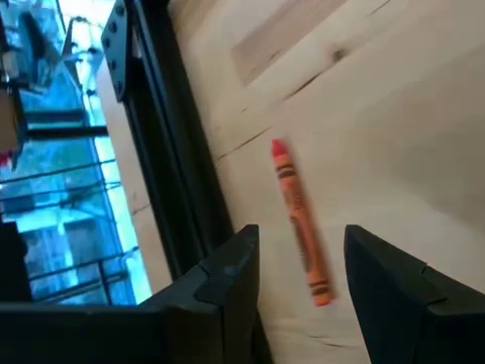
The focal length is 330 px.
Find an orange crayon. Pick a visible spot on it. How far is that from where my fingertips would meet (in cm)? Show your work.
Where the fingertips would meet: pixel (306, 242), depth ≈ 11.0 cm
Orange crayon: pixel (288, 177), depth ≈ 16.6 cm
Ahead = object depth - fingertip depth = 16.6 - 11.0 = 5.6 cm
Right of the fingertips ≈ -0.4 cm
Down from the fingertips ≈ -2.3 cm
Straight-line distance = √(ahead² + right² + down²) = √(5.6² + (-0.4)² + (-2.3)²) = 6.1 cm
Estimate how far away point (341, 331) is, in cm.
16.2
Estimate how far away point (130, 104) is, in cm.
25.5
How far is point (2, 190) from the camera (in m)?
2.408
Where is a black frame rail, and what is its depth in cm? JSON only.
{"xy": [147, 69], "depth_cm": 22.7}
